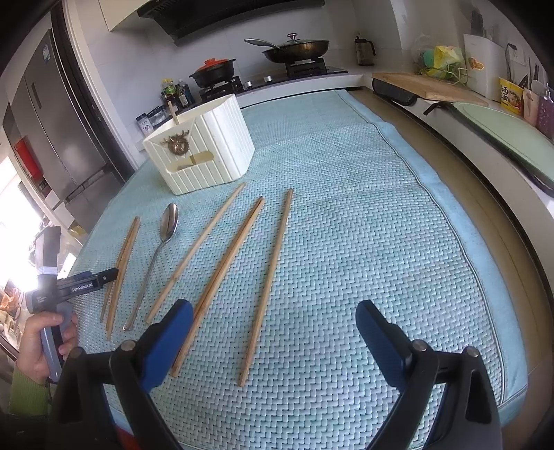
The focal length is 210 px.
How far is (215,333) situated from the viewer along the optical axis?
17.8 cm

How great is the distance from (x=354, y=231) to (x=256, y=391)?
0.176m

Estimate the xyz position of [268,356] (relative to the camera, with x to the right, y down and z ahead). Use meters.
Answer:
(-0.004, 0.094, 0.152)

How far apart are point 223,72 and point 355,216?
1027 millimetres

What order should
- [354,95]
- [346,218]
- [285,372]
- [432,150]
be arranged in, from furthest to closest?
1. [354,95]
2. [432,150]
3. [346,218]
4. [285,372]

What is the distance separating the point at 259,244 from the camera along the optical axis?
236 millimetres

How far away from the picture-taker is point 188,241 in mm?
269

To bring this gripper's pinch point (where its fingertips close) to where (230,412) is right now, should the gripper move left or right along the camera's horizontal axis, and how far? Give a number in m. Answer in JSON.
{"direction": "left", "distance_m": 0.035}

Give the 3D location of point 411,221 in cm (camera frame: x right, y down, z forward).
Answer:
(14.9, -2.0, 19.5)

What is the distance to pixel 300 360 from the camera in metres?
0.144

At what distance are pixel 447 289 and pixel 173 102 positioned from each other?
4.545 feet

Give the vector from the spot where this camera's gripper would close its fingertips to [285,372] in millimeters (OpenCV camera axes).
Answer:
(8, 66, 11)

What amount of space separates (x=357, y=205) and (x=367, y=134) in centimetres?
21.0

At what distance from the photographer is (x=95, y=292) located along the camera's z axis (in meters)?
0.269

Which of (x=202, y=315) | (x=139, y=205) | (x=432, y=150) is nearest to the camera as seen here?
(x=202, y=315)

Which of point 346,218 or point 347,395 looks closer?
point 347,395

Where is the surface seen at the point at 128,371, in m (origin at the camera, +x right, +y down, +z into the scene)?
(-0.050, 0.045, 0.049)

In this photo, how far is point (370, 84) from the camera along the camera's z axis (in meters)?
0.519

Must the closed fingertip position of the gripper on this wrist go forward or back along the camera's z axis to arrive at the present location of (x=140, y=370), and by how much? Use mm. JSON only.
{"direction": "back", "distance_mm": 74}

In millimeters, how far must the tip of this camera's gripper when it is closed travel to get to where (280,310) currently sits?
55

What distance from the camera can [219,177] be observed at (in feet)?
1.104

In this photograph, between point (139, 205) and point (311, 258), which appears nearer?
point (311, 258)

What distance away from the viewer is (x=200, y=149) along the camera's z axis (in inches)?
11.57

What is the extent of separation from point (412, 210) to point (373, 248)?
0.073m

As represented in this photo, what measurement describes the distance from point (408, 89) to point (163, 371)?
0.588 m

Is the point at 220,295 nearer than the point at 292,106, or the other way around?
the point at 220,295

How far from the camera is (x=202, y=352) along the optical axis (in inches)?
6.57
